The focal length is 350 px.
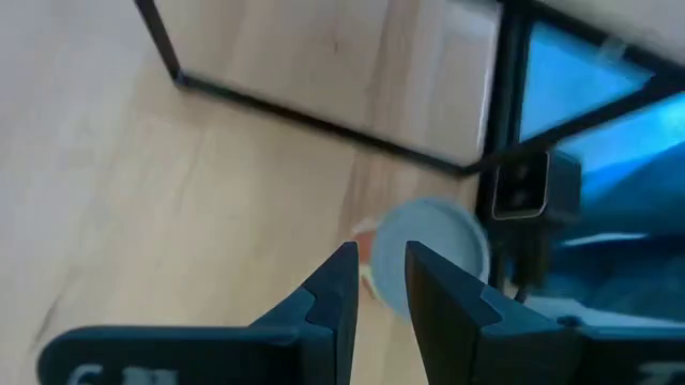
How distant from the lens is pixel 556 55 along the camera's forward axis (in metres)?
0.291

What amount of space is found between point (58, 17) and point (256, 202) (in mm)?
160

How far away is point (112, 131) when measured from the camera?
201 millimetres

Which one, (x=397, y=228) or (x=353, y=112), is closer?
(x=397, y=228)

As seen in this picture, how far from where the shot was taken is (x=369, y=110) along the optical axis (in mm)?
244

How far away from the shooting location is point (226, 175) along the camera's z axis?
0.697 feet

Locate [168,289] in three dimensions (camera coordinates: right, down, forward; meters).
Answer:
(-0.100, 0.052, 0.194)

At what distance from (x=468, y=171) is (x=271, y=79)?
152mm

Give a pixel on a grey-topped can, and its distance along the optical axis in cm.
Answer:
(441, 237), 17.9 cm

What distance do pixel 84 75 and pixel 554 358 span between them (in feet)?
0.847

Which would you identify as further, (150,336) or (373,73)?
(373,73)

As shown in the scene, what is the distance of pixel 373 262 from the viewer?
0.548 feet

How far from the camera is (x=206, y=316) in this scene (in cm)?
19.6

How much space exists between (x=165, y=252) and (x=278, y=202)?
0.231 ft

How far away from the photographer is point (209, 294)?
0.651 ft

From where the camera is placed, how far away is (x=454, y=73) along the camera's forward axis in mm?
267

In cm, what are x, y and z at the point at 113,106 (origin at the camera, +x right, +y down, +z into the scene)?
(-13.7, -5.3, 20.3)

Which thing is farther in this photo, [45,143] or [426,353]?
[45,143]
